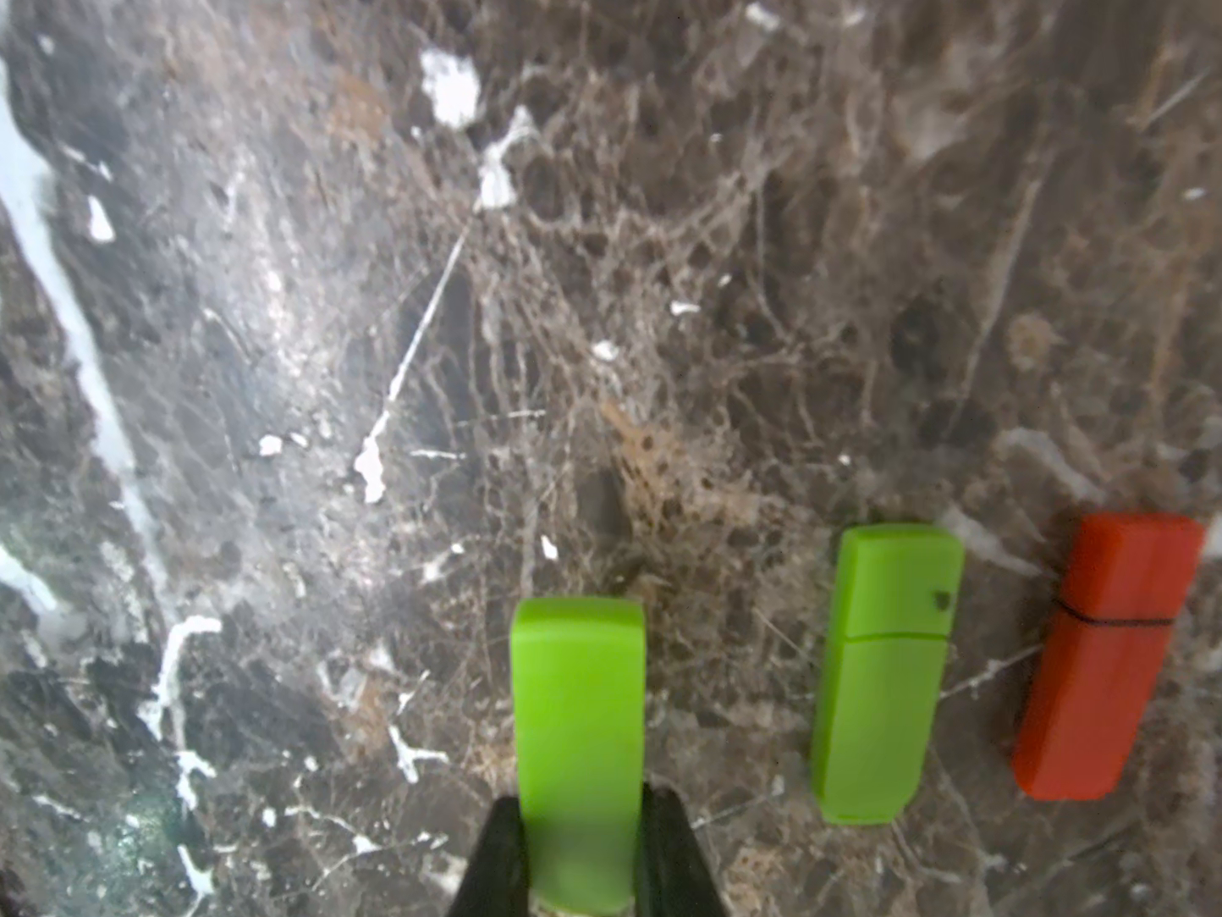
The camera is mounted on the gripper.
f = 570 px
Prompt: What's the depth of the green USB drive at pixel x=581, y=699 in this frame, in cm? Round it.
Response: Close to 8 centimetres.

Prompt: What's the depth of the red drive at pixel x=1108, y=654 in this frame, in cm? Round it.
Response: Close to 10 centimetres.

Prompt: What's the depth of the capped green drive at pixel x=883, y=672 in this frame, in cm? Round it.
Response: Close to 10 centimetres.

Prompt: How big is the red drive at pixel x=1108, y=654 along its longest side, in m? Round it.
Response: around 0.05 metres

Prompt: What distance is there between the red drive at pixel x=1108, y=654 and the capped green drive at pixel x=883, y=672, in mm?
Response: Roughly 40 millimetres.

